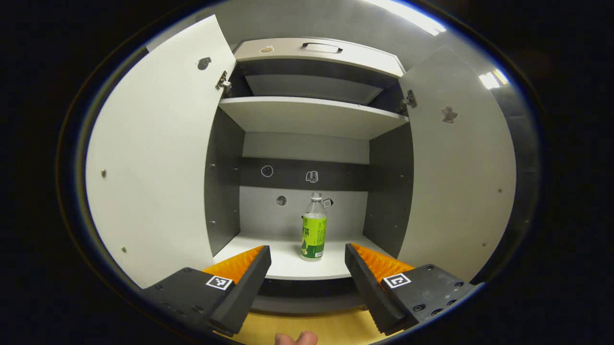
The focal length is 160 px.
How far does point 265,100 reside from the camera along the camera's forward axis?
0.303 meters

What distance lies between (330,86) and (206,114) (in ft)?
1.342

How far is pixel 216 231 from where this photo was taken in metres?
0.330

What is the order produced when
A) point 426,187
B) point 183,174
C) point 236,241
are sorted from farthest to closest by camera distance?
1. point 236,241
2. point 426,187
3. point 183,174

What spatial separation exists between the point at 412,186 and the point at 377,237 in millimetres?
257

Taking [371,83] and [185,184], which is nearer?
[185,184]

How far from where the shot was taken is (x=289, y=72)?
1.207 feet

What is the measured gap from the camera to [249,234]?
1.709ft

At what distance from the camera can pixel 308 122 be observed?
1.431 ft

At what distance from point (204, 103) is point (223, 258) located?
16.61 inches

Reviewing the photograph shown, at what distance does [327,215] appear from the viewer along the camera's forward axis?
560 mm

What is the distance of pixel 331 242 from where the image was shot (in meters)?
0.509

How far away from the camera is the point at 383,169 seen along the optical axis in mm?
465

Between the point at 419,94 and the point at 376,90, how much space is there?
0.211 meters

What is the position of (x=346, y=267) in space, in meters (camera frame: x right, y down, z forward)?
(0.106, 0.279, 0.329)

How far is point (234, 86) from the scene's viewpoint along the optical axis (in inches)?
12.91

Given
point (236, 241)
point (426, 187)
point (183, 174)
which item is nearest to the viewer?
point (183, 174)

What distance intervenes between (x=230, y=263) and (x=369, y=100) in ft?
2.227

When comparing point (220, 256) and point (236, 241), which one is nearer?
point (220, 256)

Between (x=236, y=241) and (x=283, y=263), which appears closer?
(x=283, y=263)

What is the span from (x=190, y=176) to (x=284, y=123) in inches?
13.09

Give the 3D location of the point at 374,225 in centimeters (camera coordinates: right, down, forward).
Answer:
(24.6, 20.6, 48.8)

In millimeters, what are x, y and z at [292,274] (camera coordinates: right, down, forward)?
(-32, 271, 294)
